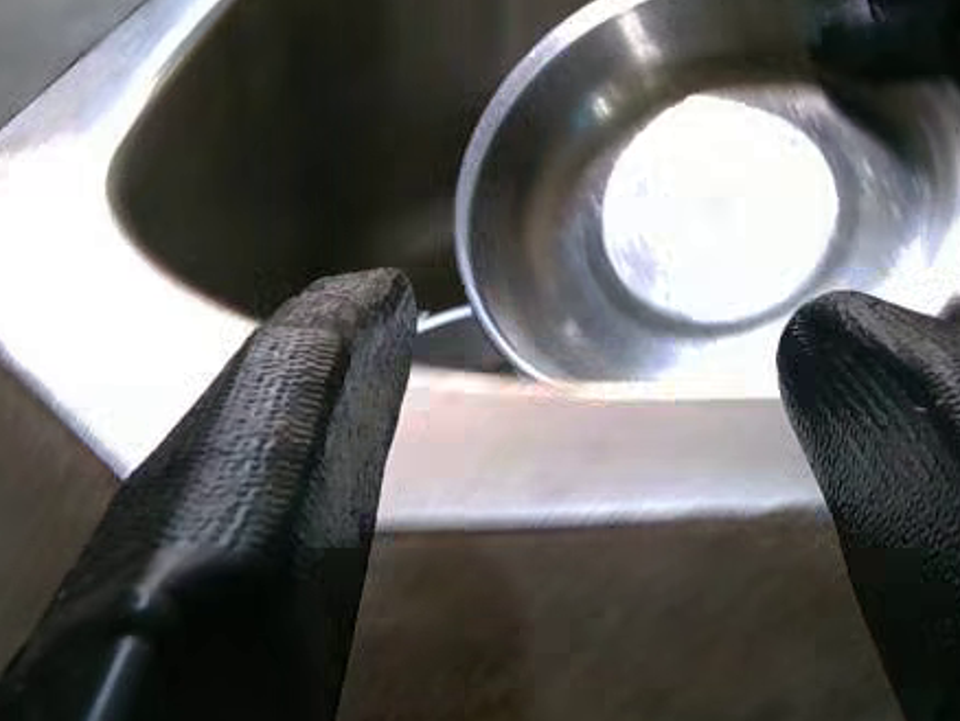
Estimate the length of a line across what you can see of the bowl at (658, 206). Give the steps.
True size ≈ 14.8 cm
Edges: (470, 296), (919, 83)
Size in pixels = √((919 − 470)² + (296 − 83)²) = 497 px
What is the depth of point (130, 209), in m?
0.188
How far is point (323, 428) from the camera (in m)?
0.069
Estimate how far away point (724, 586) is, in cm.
9.9
